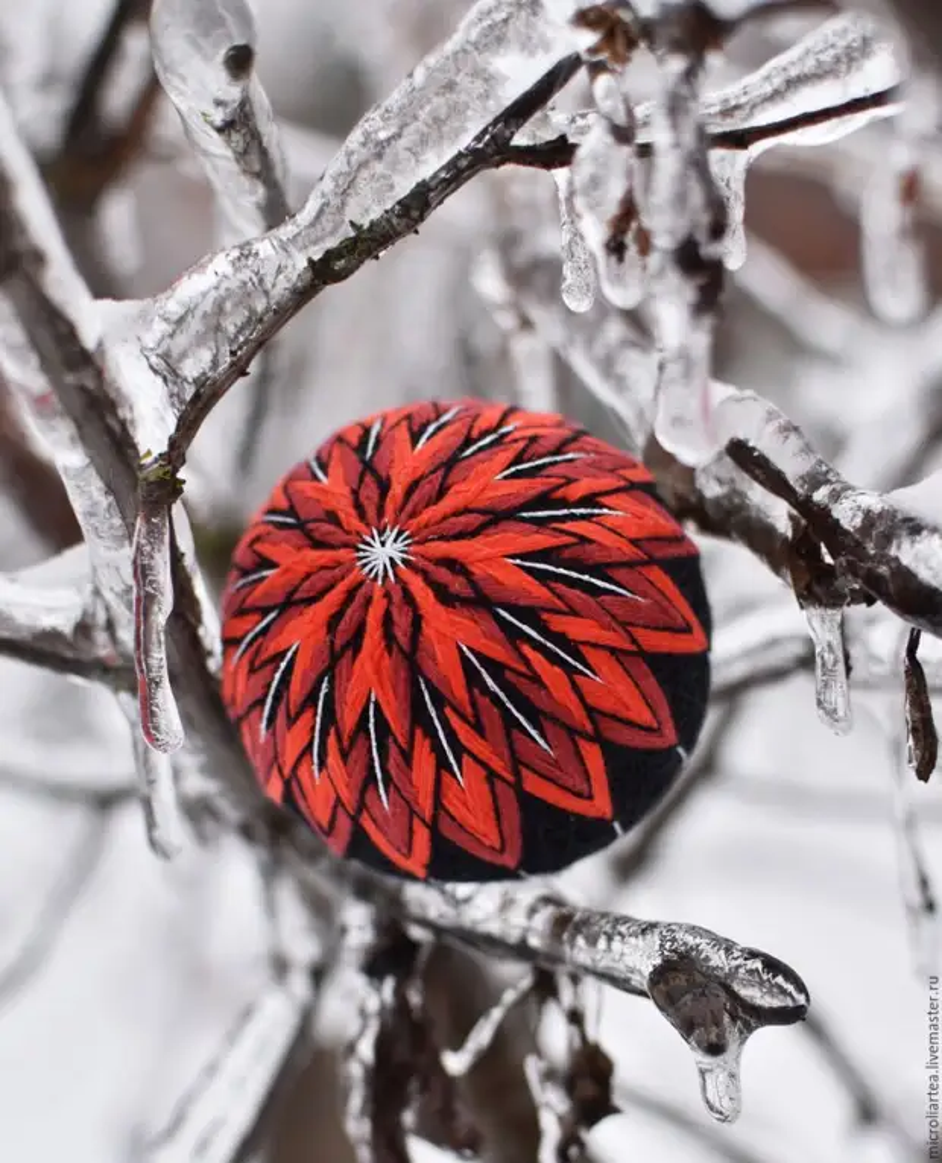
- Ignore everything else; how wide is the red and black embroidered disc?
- 6.9 cm.
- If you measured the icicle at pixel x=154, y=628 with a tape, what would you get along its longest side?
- 3.4 cm.
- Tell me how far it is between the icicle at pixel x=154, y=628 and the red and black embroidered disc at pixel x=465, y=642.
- 4.3 cm.
